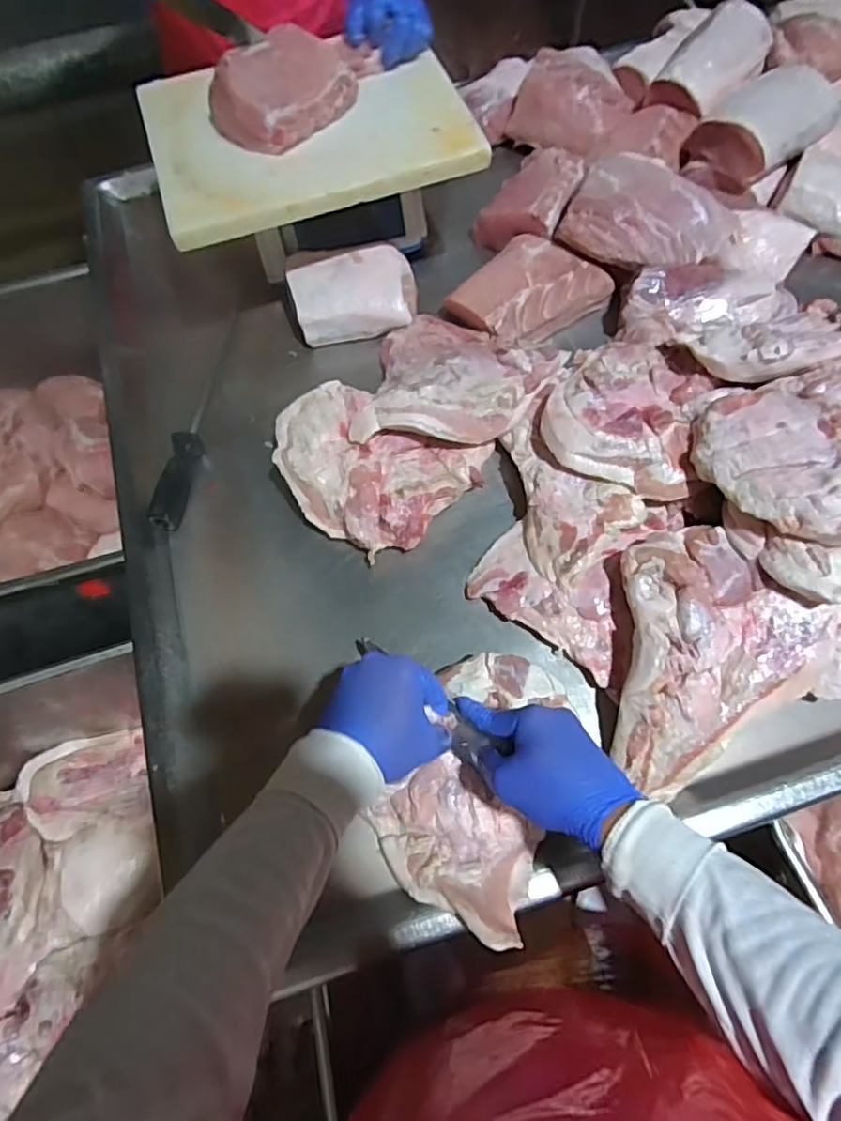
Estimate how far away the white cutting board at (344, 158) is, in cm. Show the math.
Edges: (158, 187), (470, 111)
Physical span ≈ 37.9 cm
Span in pixels = sqrt((470 - 158)^2 + (187 - 111)^2) = 321 px
Focal length ≈ 630 px
Depth = focal length * physical span / span in pixels = 630 * 37.9 / 321 = 74.4 cm
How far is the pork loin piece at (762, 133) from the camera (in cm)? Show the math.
Edges: (689, 159), (814, 69)
Physical span ≈ 20.6 cm
Span in pixels = sqrt((814 - 689)^2 + (159 - 69)^2) = 154 px
Depth = focal length * physical span / span in pixels = 630 * 20.6 / 154 = 84.3 cm
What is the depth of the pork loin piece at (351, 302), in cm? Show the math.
Edges: (292, 305), (416, 284)
Physical span ≈ 16.4 cm
Span in pixels = sqrt((416 - 292)^2 + (305 - 284)^2) = 126 px
Depth = focal length * physical span / span in pixels = 630 * 16.4 / 126 = 82.0 cm
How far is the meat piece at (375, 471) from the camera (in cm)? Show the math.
Edges: (275, 420), (460, 497)
Physical span ≈ 22.4 cm
Span in pixels = sqrt((460 - 275)^2 + (497 - 420)^2) = 200 px
Depth = focal length * physical span / span in pixels = 630 * 22.4 / 200 = 70.6 cm
